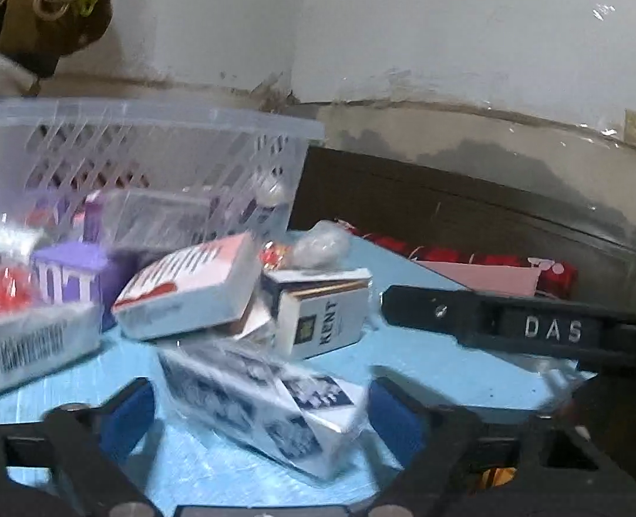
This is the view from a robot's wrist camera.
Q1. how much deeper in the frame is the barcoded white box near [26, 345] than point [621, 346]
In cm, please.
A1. 3.7 cm

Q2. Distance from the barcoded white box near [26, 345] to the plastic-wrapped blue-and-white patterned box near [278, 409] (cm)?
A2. 11.6 cm

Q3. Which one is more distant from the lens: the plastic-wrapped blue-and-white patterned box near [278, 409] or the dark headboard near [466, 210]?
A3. the dark headboard

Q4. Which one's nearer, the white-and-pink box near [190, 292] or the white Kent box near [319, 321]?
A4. the white-and-pink box

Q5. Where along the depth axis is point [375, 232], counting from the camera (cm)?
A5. 117.3 cm

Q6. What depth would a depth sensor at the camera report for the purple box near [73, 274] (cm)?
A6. 21.1 cm

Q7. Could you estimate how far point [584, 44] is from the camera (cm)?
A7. 85.5 cm

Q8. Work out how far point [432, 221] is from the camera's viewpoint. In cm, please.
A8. 110.0 cm

